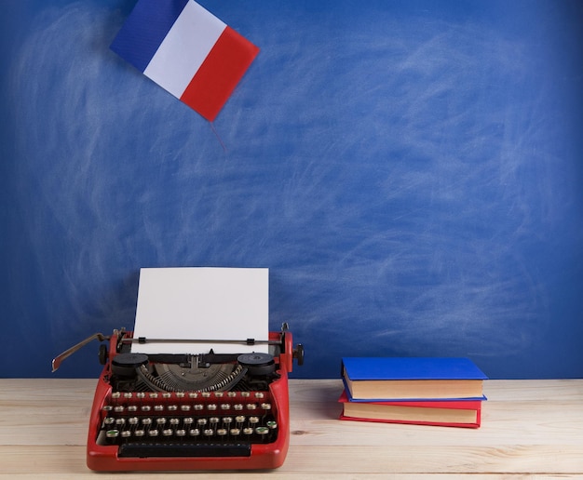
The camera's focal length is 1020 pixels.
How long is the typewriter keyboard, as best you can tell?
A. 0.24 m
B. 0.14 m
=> A
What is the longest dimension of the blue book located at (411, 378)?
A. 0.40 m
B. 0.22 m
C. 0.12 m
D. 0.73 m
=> B
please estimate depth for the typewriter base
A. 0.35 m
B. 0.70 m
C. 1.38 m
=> C
